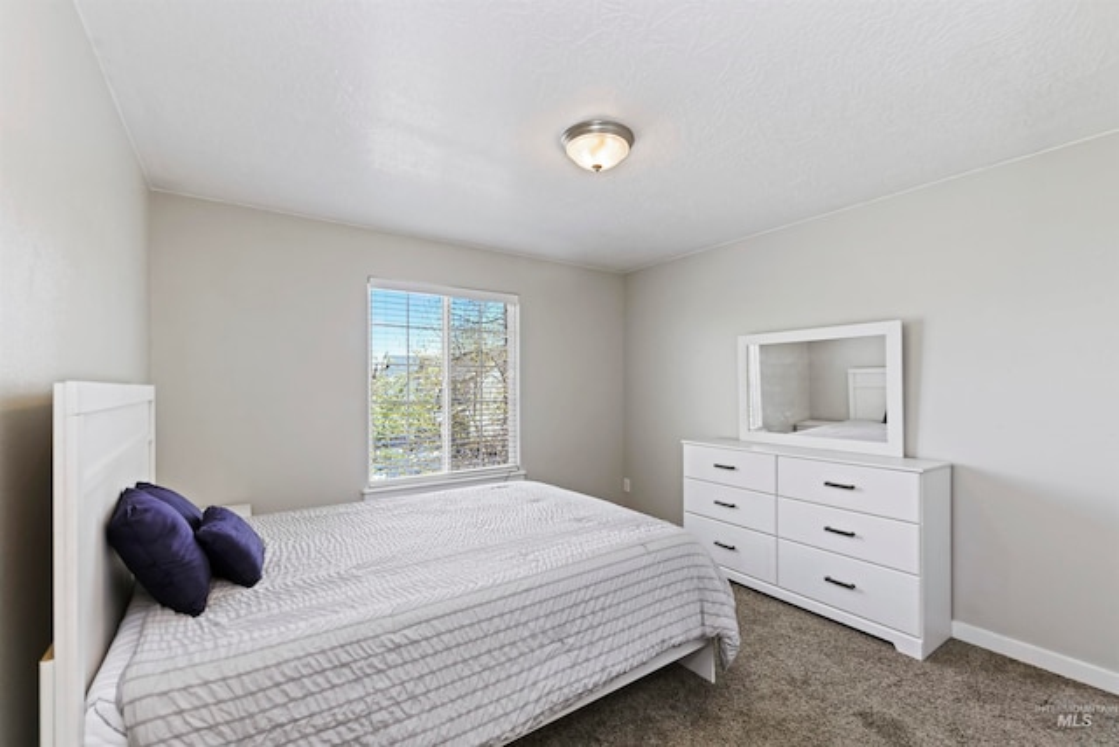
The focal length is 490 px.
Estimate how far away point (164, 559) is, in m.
1.409
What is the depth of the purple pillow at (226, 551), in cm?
164.0
